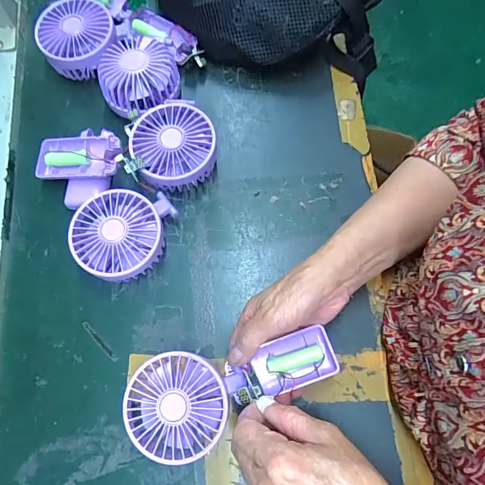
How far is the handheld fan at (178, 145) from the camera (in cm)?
39.2
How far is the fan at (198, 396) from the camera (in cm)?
32.0
